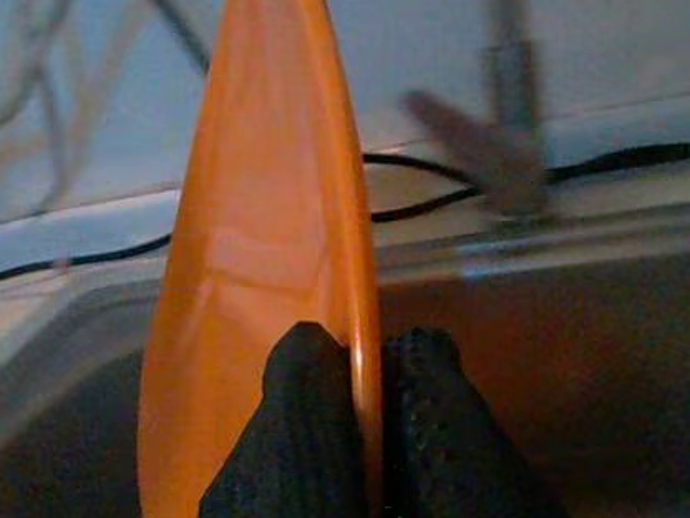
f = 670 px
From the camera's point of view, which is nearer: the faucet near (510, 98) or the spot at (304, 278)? the spot at (304, 278)
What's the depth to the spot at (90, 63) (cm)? approx. 40.6 cm
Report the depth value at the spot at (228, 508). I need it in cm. approx. 6.2 cm
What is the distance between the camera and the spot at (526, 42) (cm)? approx. 33.2 cm
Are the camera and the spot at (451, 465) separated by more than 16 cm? no
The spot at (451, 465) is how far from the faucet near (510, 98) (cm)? approx. 30.4 cm
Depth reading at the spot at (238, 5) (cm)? approx. 16.2 cm
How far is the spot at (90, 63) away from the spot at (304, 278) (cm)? approx. 33.1 cm
